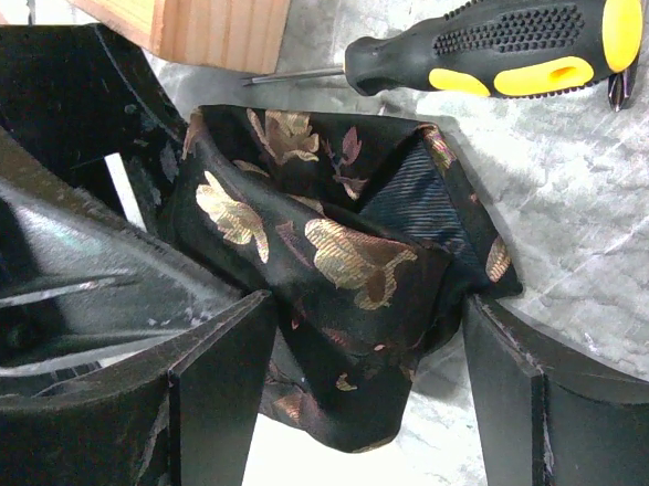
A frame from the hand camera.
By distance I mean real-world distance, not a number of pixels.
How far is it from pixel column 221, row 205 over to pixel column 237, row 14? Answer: 7.3 cm
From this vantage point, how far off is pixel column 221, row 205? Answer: 15.1 cm
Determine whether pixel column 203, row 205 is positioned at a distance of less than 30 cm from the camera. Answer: yep
